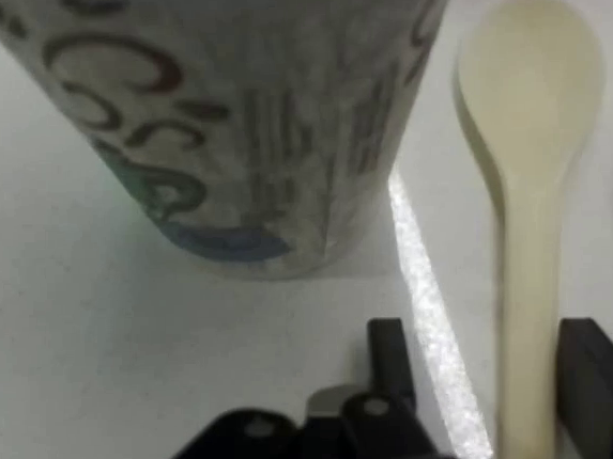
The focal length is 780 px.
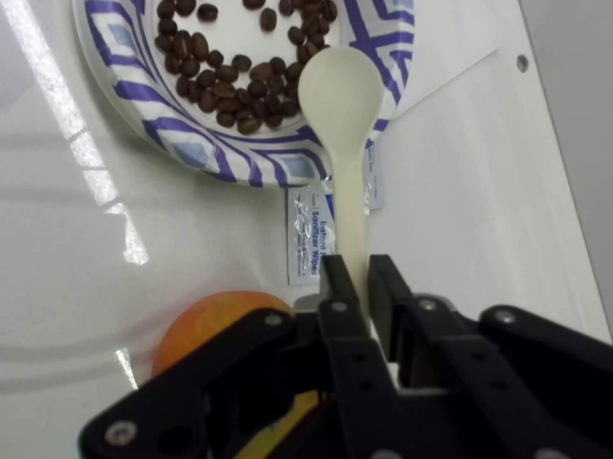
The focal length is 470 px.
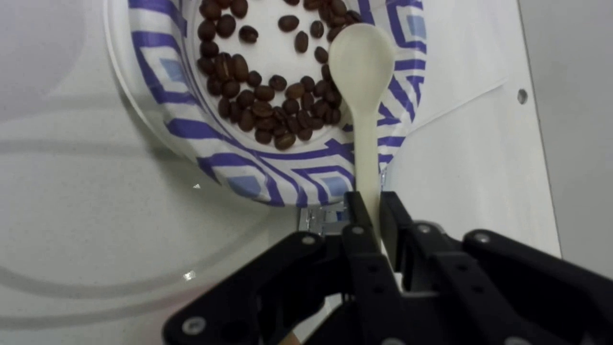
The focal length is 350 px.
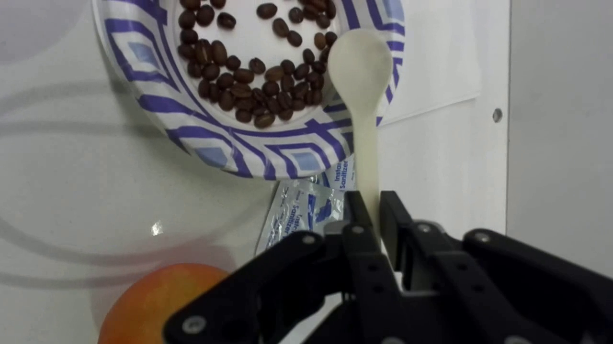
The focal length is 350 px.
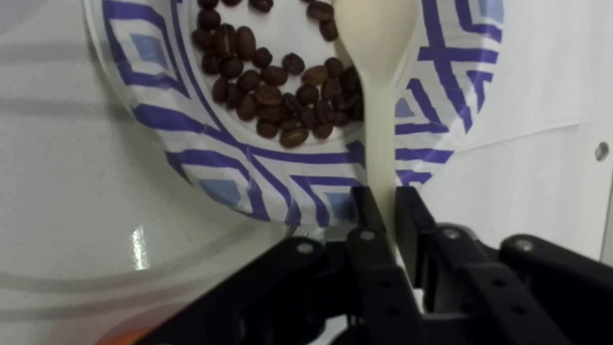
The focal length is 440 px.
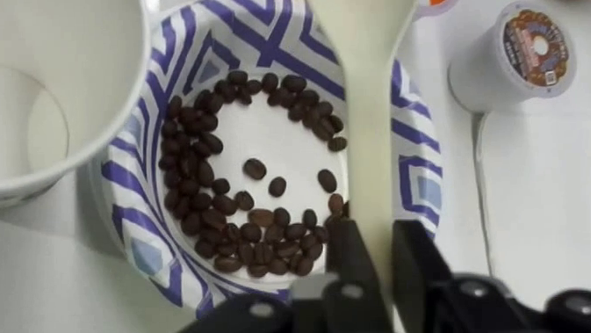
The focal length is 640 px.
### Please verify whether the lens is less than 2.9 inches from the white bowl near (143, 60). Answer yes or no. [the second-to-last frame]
No.

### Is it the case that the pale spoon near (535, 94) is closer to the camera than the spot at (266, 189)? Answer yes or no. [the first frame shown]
No.

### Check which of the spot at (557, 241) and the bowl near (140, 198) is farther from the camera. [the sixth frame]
The spot at (557, 241).

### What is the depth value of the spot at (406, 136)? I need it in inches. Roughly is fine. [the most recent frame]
Approx. 12 inches.

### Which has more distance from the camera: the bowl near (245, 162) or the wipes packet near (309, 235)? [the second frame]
The wipes packet.

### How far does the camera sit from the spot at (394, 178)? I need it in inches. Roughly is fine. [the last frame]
Approx. 12 inches.

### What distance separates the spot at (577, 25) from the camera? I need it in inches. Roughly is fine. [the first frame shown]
Approx. 8 inches.

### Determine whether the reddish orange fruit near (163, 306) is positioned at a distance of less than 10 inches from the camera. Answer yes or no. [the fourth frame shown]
Yes.

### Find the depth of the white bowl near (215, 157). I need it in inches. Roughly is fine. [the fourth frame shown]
Approx. 7 inches.

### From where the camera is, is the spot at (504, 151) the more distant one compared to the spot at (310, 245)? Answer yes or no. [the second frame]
Yes.

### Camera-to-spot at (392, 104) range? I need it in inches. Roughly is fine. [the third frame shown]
Approx. 8 inches.

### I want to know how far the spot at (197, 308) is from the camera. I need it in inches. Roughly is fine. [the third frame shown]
Approx. 4 inches.

